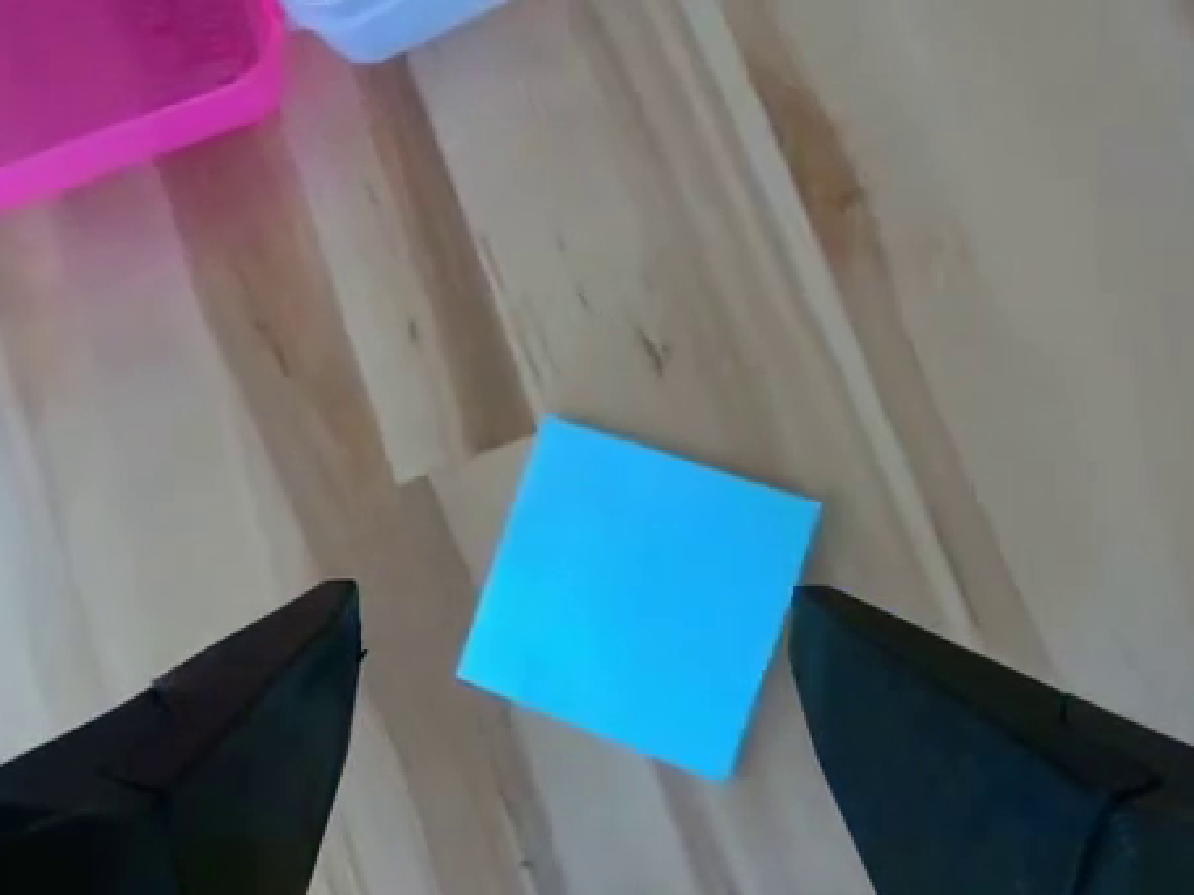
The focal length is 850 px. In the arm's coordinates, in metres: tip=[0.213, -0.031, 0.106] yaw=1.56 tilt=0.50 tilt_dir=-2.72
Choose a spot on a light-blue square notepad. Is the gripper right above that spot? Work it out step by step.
Light-blue square notepad: pixel (653, 548)
Going straight down, the gripper lands at: (657, 594)
Offset right in the picture ~ -0.001 m
Offset up in the picture ~ 0.012 m
Picture right, in the arm's axes = (cos(yaw), sin(yaw)) = (cos(1.56), sin(1.56)) = (0.011, 1.000)
Picture up, in the arm's axes = (-sin(yaw), cos(yaw)) = (-1.000, 0.011)
Move = offset right * picture right + offset up * picture up = -0.001 * (0.011, 1.000) + 0.012 * (-1.000, 0.011) = (-0.012, -0.001) m
Goal = tip + move = (0.213, -0.031) + (-0.012, -0.001) = (0.201, -0.032) m
Distance to move = sqrt((-0.012)**2 + (-0.001)**2) = 0.012 m
Lined up (within 0.02 m)? 0.012 < 0.02, so yes
